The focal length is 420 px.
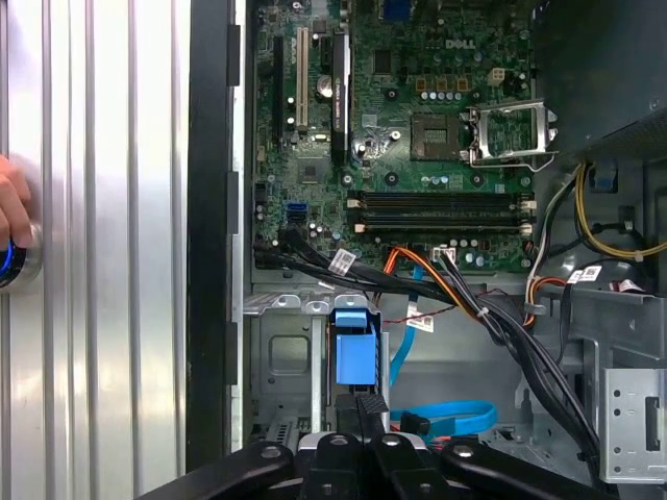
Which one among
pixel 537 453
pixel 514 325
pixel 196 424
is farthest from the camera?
pixel 537 453

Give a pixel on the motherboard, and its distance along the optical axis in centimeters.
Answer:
(417, 134), 36.2 centimeters

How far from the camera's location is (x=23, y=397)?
0.376 metres

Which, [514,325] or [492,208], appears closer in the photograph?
[514,325]

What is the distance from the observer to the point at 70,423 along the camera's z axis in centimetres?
37.6

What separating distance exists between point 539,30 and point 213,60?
12.15 inches

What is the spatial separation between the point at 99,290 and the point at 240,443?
246 millimetres

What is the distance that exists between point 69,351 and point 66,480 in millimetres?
119

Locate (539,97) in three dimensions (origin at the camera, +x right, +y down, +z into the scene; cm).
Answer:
(18.4, -13.9, 36.2)

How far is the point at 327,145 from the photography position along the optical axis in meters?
0.363

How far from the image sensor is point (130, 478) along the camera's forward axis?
0.376 metres

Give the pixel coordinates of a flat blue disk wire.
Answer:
(449, 416)

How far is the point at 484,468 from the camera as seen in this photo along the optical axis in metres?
0.104

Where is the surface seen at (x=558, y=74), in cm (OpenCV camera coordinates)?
(18.6, -14.8, 33.6)

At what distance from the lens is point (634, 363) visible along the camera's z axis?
240 millimetres

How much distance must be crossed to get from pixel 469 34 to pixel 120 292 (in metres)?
0.392

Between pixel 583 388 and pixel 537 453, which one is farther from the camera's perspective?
pixel 583 388

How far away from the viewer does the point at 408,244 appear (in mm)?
352

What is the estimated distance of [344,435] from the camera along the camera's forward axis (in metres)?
0.122
